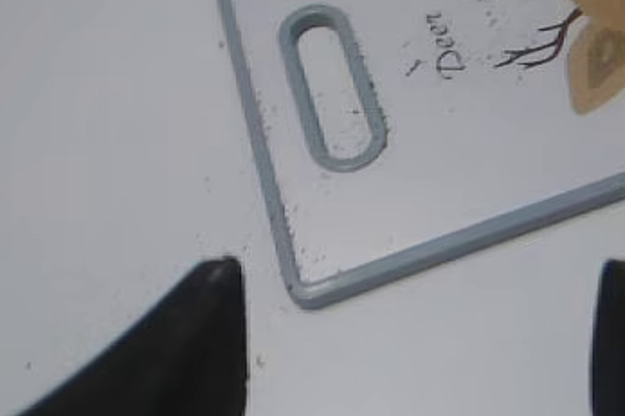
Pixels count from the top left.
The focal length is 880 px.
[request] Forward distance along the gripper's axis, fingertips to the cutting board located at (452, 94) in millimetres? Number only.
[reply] 322
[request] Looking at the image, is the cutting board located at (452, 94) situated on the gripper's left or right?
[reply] right
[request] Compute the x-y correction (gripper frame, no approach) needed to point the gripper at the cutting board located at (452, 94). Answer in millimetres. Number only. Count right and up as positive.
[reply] [21, -87]
